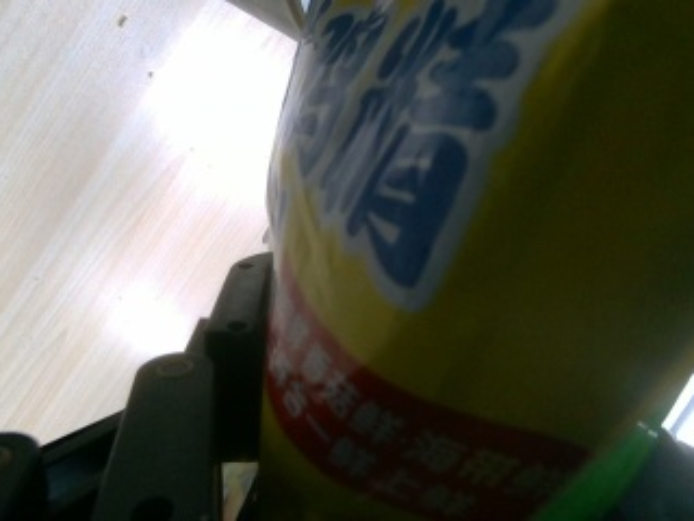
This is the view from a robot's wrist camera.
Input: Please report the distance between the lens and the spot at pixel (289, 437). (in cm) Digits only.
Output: 7
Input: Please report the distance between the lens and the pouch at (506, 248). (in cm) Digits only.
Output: 5
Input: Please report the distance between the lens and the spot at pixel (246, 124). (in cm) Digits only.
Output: 29
